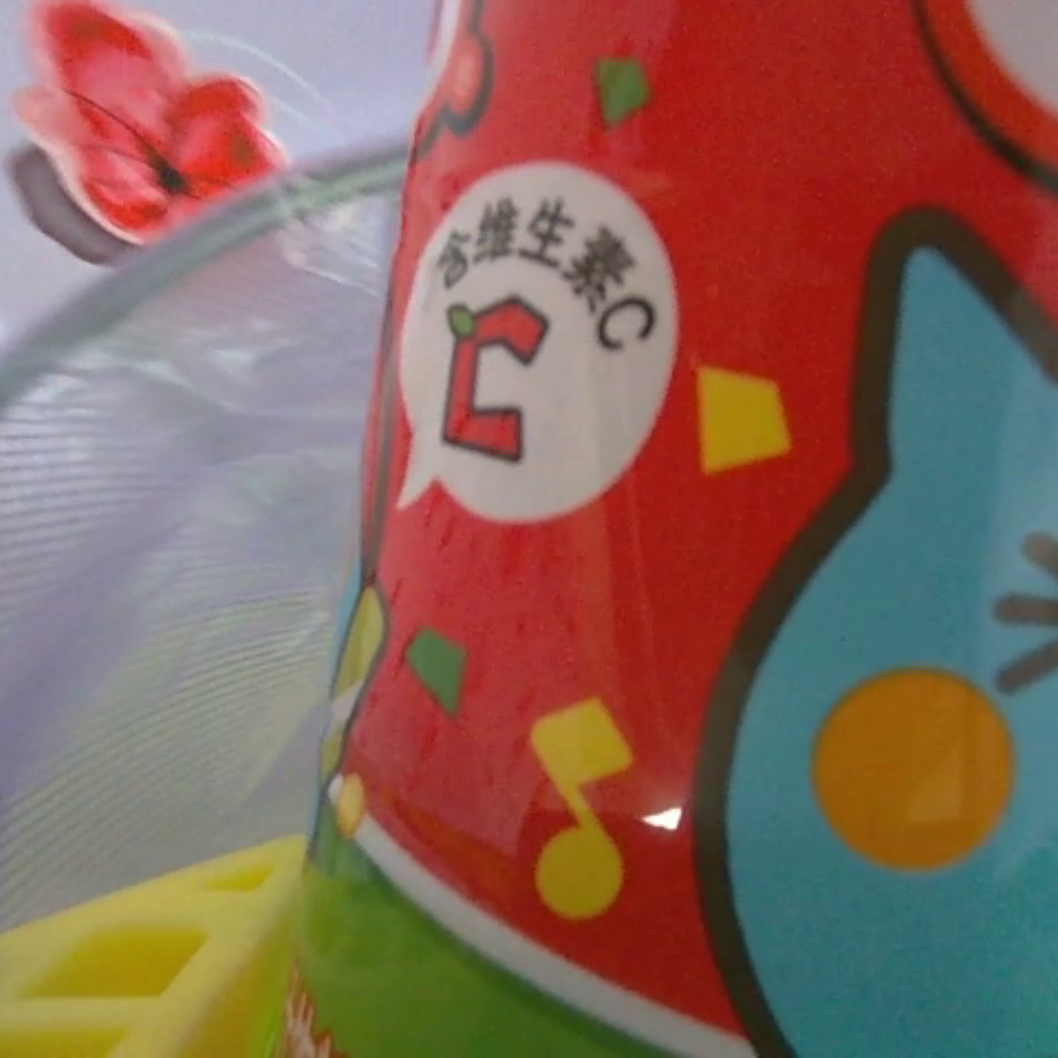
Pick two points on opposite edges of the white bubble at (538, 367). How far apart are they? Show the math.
Physical size: about 2.4 cm
Edge pixels: (536, 519), (541, 164)
Apparent size = sqrt((541 - 536)^2 + (519 - 164)^2) = 355 px
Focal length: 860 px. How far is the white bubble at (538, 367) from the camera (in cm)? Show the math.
Distance = focal length * physical size / apparent size = 860 * 2.4 / 355 = 5.8 cm
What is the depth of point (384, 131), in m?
0.294
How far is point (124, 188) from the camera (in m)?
0.286
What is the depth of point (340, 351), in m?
0.198
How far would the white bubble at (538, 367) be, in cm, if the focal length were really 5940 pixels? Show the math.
Distance = focal length * physical size / apparent size = 5940 * 2.4 / 355 = 40.2 cm
